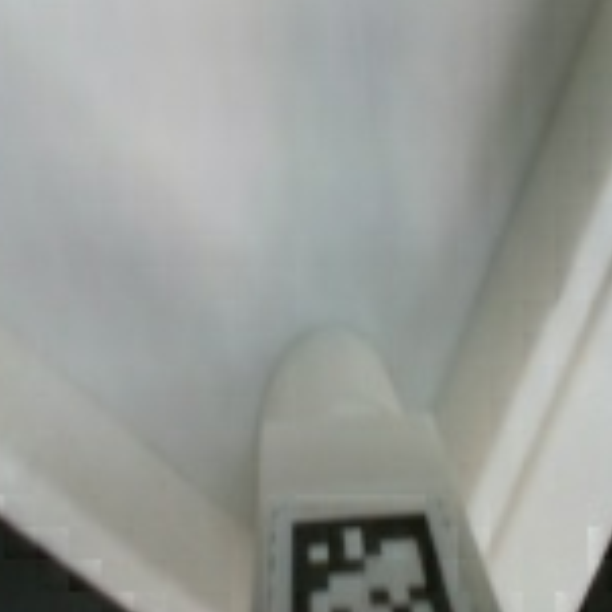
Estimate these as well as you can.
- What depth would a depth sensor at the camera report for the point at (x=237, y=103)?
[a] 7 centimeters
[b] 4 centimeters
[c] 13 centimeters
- [c]
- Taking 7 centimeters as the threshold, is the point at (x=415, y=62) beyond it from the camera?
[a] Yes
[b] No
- [a]
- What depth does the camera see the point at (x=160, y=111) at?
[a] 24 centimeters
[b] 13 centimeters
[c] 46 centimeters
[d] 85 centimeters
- [b]
